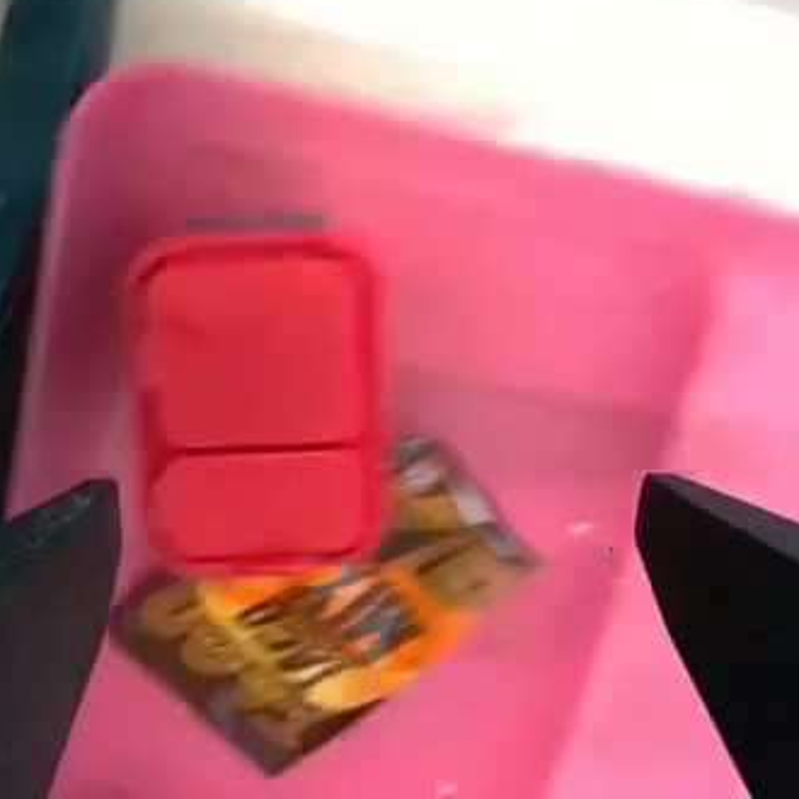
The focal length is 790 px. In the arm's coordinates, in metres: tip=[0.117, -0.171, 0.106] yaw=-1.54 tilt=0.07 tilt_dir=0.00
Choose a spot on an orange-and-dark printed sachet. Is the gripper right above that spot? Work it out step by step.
Orange-and-dark printed sachet: pixel (328, 606)
Where the gripper would land: (364, 415)
Gap right in the image ≈ -0.006 m
Gap up in the image ≈ -0.082 m
Image right, in the arm's axes = (cos(yaw), sin(yaw)) = (cos(-1.54), sin(-1.54)) = (0.031, -1.000)
Image up, in the arm's axes = (-sin(yaw), cos(yaw)) = (1.000, 0.031)
Move = gap right · image right + gap up · image up = -0.006 · (0.031, -1.000) + (-0.082) · (1.000, 0.031) = (-0.082, 0.003) m
Target = tip + move = (0.117, -0.171) + (-0.082, 0.003) = (0.035, -0.168) m
Distance to move = √((-0.082)² + 0.003²) = 0.082 m
Lined up (within 0.02 m)? 0.082 ≥ 0.02, so no
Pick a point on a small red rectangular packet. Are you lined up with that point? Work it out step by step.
Small red rectangular packet: pixel (257, 400)
Where the gripper would land: (364, 415)
Gap right in the image ≈ -0.020 m
Gap up in the image ≈ 0.003 m
Image right, in the arm's axes = (cos(yaw), sin(yaw)) = (cos(-1.54), sin(-1.54)) = (0.031, -1.000)
Image up, in the arm's axes = (-sin(yaw), cos(yaw)) = (1.000, 0.031)
Move = gap right · image right + gap up · image up = -0.020 · (0.031, -1.000) + 0.003 · (1.000, 0.031) = (0.002, 0.020) m
Target = tip + move = (0.117, -0.171) + (0.002, 0.020) = (0.119, -0.151) m
Distance to move = √(0.002² + 0.020²) = 0.02010 m
Lined up (within 0.02 m)? 0.02010 ≥ 0.02, so no
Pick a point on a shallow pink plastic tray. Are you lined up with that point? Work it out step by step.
Shallow pink plastic tray: pixel (788, 446)
Where the gripper would land: (364, 415)
Gap right in the image ≈ 0.138 m
Gap up in the image ≈ -0.042 m
Image right, in the arm's axes = (cos(yaw), sin(yaw)) = (cos(-1.54), sin(-1.54)) = (0.031, -1.000)
Image up, in the arm's axes = (-sin(yaw), cos(yaw)) = (1.000, 0.031)
Move = gap right · image right + gap up · image up = 0.138 · (0.031, -1.000) + (-0.042) · (1.000, 0.031) = (-0.038, -0.139) m
Target = tip + move = (0.117, -0.171) + (-0.038, -0.139) = (0.079, -0.310) m
Distance to move = √((-0.038)² + (-0.139)²) = 0.144 m
Lined up (within 0.02 m)? 0.144 ≥ 0.02, so no
